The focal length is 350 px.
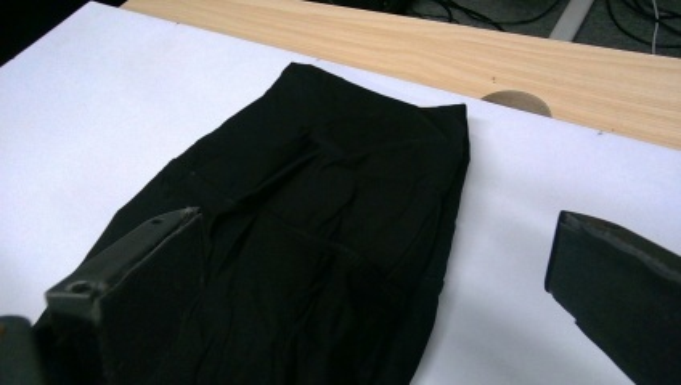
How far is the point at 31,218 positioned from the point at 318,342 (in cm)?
25.8

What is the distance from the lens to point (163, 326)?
68 millimetres

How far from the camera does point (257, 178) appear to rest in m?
0.20

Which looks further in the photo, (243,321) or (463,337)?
(243,321)

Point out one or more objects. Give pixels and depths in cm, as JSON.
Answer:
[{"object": "bare white board", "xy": [514, 265], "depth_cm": 16.0}, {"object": "black garment", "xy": [338, 199], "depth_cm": 17.7}]

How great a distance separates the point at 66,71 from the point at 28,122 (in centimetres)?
7.6

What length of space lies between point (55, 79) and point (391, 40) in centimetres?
36.3

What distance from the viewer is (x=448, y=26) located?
301 mm

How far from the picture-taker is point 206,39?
34.7 centimetres

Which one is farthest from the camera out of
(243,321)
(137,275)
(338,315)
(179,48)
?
(179,48)

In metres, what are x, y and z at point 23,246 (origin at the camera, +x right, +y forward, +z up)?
(-0.225, 0.246, -0.038)

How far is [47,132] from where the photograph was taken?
0.32m

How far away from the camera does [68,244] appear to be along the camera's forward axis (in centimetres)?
23.6

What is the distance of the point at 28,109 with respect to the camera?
14.06 inches

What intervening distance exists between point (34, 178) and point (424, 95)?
0.32 m

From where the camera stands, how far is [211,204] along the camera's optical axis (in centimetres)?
19.4

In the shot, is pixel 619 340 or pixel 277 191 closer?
pixel 619 340

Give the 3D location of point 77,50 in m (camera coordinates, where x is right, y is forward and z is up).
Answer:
(-0.307, 0.405, 0.166)
